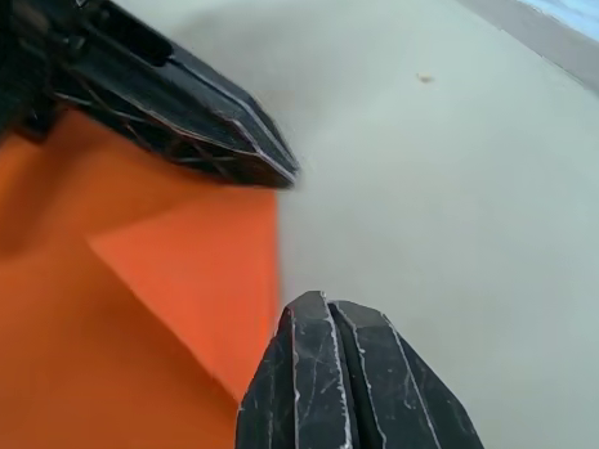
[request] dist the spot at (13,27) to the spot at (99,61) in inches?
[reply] 0.8 inches.
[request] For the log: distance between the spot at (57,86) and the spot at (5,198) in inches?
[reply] 1.3 inches.
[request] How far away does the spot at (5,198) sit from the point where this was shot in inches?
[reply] 5.4 inches.
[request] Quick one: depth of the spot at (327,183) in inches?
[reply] 5.7 inches.
